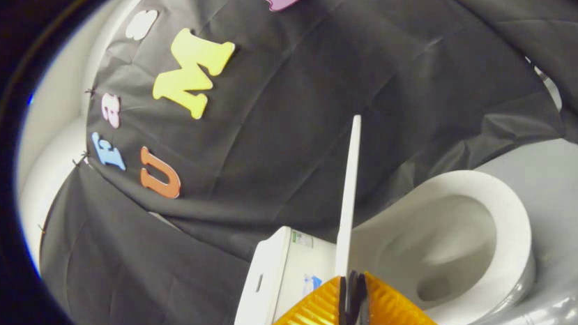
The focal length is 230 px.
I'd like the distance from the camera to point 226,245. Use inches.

Approx. 54.6 inches

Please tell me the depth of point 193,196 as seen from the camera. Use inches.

Approx. 49.2 inches

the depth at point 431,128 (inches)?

Approx. 30.4 inches

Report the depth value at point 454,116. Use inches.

Approx. 27.0 inches

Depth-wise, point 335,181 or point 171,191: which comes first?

Point 335,181

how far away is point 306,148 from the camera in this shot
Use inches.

Approx. 37.9 inches

